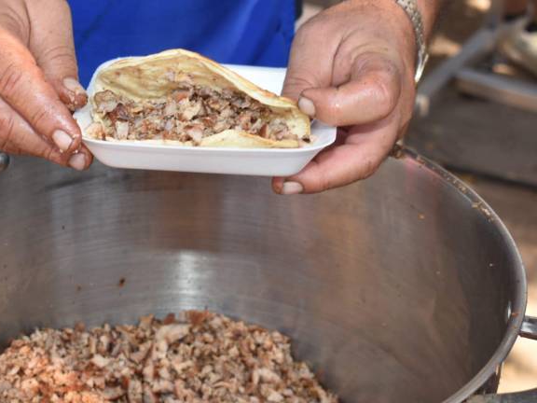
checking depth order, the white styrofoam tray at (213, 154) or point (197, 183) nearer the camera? The white styrofoam tray at (213, 154) sits closer.
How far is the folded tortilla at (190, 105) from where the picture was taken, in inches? Around 34.5 inches.
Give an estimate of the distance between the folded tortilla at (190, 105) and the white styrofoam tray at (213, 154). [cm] Looks like 7.6 centimeters.
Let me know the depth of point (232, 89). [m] The depth is 0.881 meters.
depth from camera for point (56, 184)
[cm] It's 96.7 centimeters away.
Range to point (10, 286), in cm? Looks like 97.2 centimeters.
